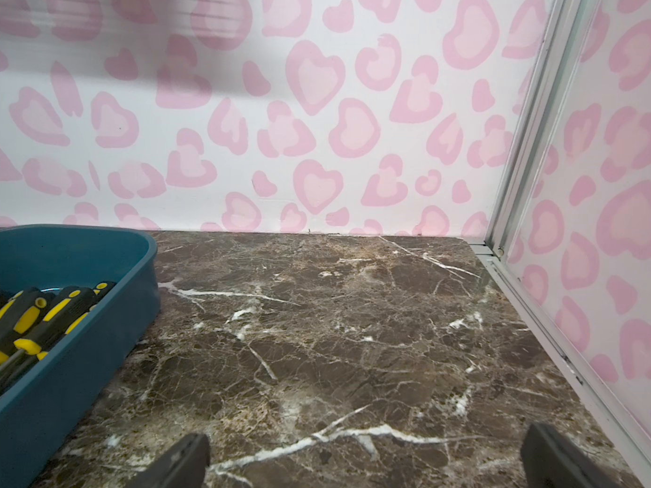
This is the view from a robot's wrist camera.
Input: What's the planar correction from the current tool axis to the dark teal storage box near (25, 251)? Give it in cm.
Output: 33.2cm to the left, 3.5cm down
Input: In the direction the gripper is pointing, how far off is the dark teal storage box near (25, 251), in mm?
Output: 221mm
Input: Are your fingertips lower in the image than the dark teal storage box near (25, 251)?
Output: yes
